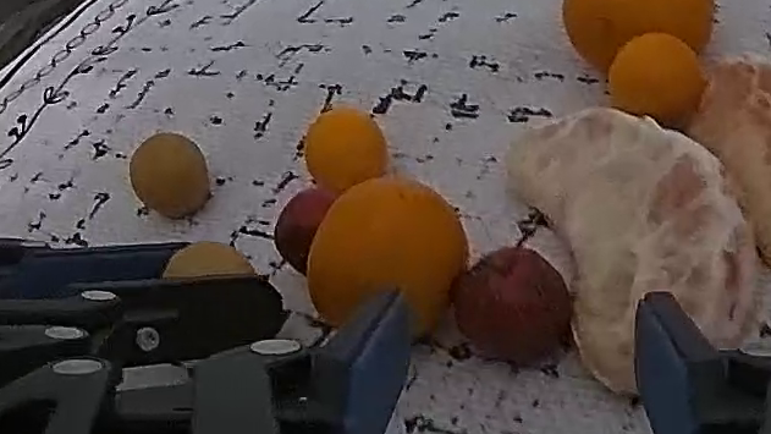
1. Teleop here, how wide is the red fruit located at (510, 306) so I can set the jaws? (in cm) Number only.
2.4
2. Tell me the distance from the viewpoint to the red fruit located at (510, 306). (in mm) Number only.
189
